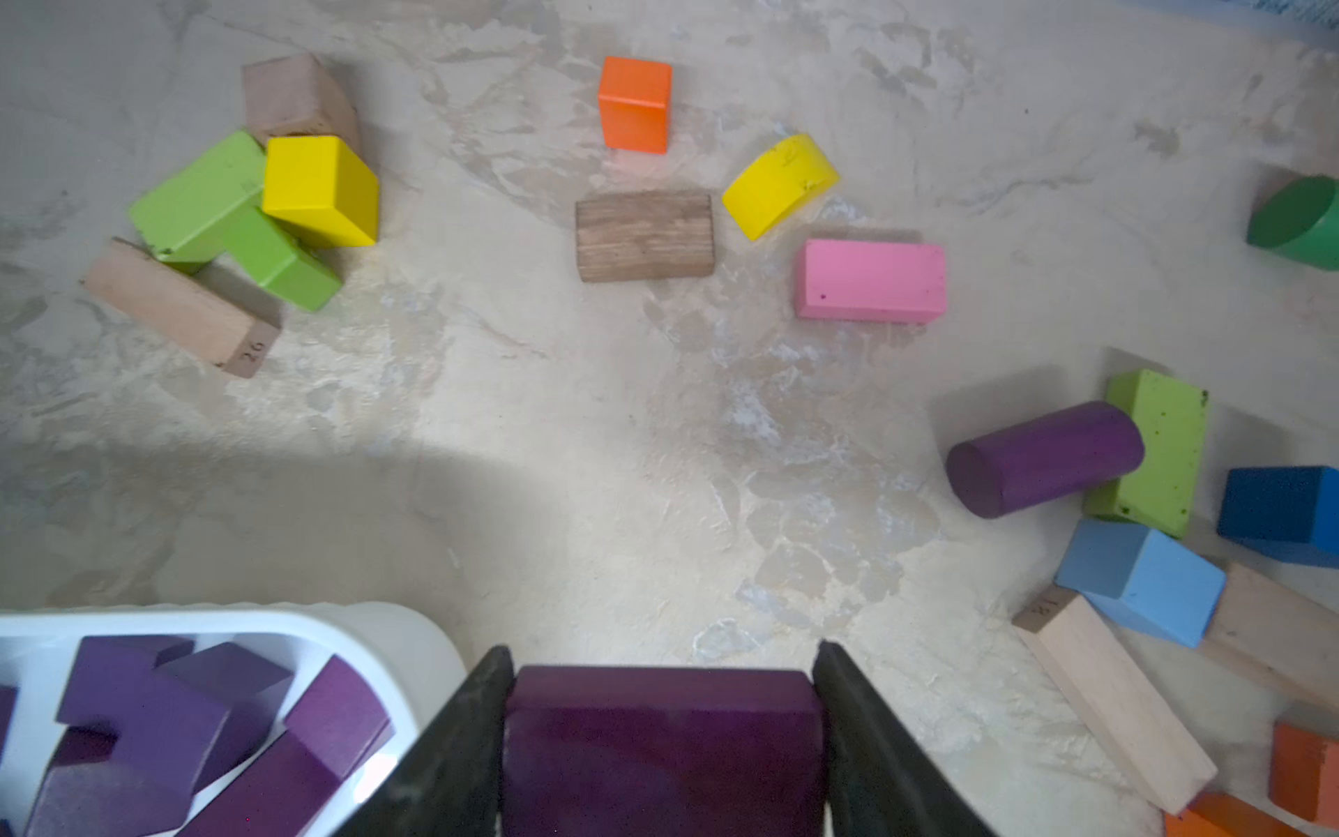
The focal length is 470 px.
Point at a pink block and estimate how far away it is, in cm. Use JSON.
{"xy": [858, 280], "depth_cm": 20.1}
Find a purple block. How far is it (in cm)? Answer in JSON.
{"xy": [634, 751], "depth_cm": 7.5}
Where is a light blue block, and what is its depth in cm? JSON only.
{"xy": [1155, 588], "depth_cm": 17.0}
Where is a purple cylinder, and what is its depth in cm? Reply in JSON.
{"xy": [1057, 455], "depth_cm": 17.8}
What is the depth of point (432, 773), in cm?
6.5
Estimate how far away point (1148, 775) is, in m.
0.176
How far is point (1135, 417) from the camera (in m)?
0.194
